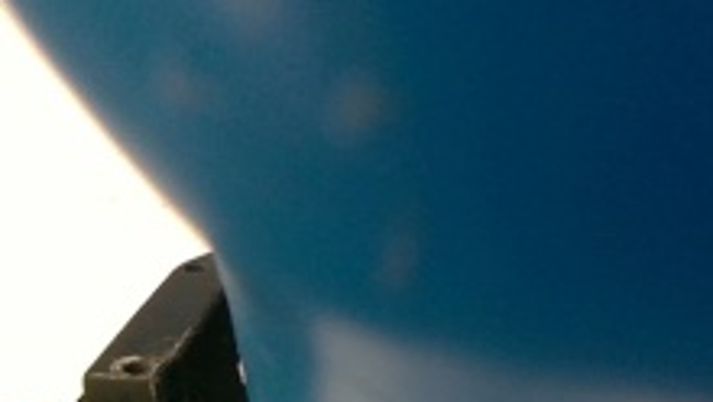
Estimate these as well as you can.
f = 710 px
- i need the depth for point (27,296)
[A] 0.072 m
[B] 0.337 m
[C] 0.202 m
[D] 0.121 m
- [C]
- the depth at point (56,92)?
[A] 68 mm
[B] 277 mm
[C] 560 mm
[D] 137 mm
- [B]
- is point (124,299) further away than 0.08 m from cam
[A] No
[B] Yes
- [B]
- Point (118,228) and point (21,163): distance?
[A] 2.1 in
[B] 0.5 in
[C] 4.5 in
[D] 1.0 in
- [A]
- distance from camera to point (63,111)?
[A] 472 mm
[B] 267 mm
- [B]
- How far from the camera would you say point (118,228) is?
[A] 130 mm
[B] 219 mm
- [B]
